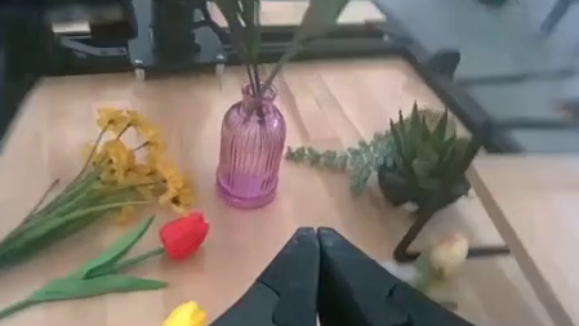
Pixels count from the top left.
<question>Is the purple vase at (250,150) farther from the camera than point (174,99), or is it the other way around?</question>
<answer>point (174,99)</answer>
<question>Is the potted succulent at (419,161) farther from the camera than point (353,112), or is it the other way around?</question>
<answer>point (353,112)</answer>
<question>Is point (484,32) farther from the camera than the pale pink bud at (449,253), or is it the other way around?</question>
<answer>point (484,32)</answer>
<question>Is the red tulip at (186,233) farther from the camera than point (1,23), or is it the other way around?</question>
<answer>red tulip at (186,233)</answer>
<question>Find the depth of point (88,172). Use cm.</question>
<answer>40.8</answer>
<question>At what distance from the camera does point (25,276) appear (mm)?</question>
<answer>332</answer>
